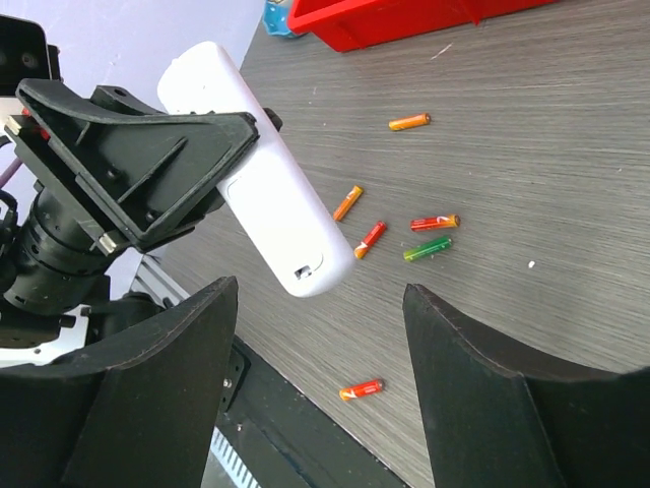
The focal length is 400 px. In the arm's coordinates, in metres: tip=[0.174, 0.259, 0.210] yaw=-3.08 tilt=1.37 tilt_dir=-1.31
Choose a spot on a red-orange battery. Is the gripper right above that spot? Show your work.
Red-orange battery: pixel (373, 386)
Where the gripper would land: (512, 351)
Gap right in the image ≈ -0.114 m
Gap up in the image ≈ -0.019 m
Image right, in the arm's axes = (cos(yaw), sin(yaw)) = (cos(-3.08), sin(-3.08)) = (-0.998, -0.062)
Image up, in the arm's axes = (-sin(yaw), cos(yaw)) = (0.062, -0.998)
Move = gap right × image right + gap up × image up = -0.114 × (-0.998, -0.062) + (-0.019) × (0.062, -0.998) = (0.113, 0.026) m
Target = tip + move = (0.174, 0.259) + (0.113, 0.026) = (0.287, 0.285) m
Length of the move = √(0.113² + 0.026²) = 0.116 m
Lined up (within 0.02 m)? 0.116 ≥ 0.02, so no
